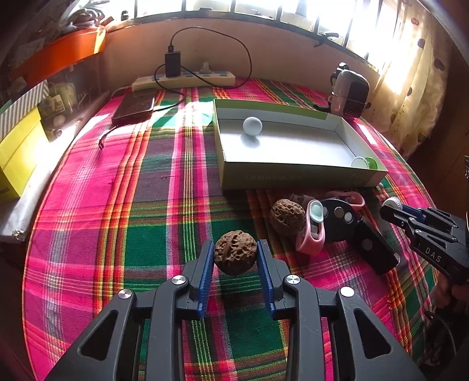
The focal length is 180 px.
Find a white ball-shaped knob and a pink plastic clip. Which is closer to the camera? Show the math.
White ball-shaped knob: pixel (251, 125), depth ~ 22.7 cm
Pink plastic clip: pixel (312, 234), depth ~ 13.7 cm
Compare the depths: 13.7 < 22.7
Answer: pink plastic clip
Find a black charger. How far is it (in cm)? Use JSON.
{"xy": [172, 64], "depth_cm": 32.5}
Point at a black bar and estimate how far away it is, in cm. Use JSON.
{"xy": [375, 249], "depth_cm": 13.2}
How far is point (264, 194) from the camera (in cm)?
17.9
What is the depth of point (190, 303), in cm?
6.7
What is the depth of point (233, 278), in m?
0.13
